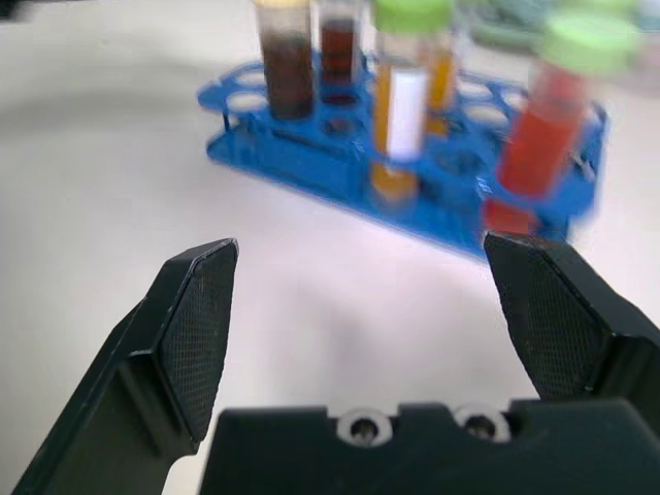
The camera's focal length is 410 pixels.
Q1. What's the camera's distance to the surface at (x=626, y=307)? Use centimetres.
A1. The depth is 6.4 cm.

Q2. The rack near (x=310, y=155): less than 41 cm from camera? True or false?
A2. True.

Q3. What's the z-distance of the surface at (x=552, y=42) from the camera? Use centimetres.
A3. The depth is 15.0 cm.

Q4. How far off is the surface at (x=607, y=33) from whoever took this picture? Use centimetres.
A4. Around 14.4 cm.

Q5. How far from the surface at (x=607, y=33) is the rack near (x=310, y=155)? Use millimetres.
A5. About 150 mm.

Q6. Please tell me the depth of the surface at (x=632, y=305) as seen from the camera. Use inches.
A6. About 2.5 in from the camera.

